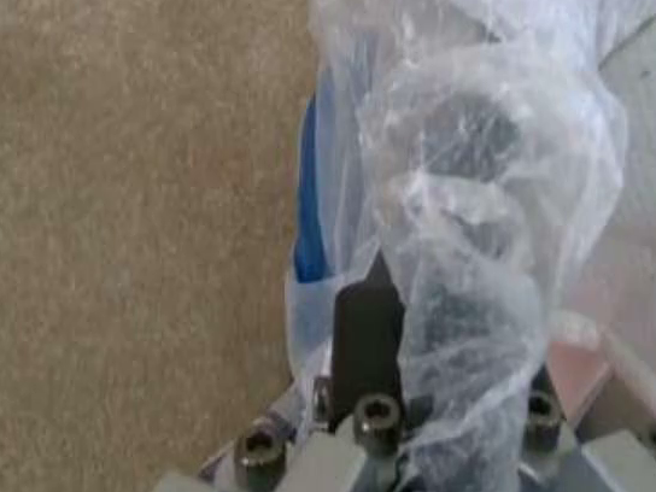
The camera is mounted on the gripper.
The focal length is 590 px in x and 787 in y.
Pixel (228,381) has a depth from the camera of 360 millimeters.
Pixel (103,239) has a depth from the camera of 369 millimeters.
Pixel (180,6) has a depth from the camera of 410 millimeters.
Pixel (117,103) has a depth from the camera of 389 millimeters.
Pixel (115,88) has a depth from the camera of 391 millimeters.
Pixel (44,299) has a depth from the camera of 357 millimeters.
